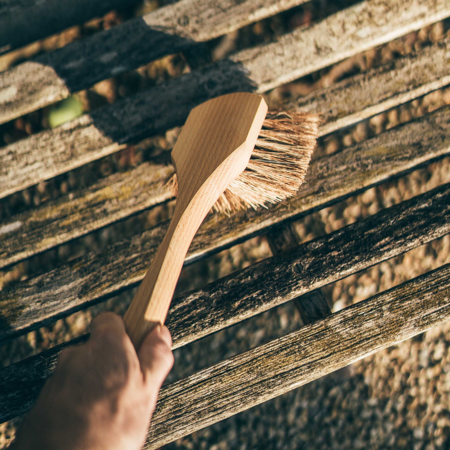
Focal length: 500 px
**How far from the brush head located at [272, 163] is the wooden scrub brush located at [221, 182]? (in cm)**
5.3 cm

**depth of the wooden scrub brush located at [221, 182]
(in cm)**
36.0 cm

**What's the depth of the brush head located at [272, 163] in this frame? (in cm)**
39.2 cm

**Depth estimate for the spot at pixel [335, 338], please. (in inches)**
15.7 in

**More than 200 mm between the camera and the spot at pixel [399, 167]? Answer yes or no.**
Yes

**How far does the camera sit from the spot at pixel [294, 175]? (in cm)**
38.8 cm

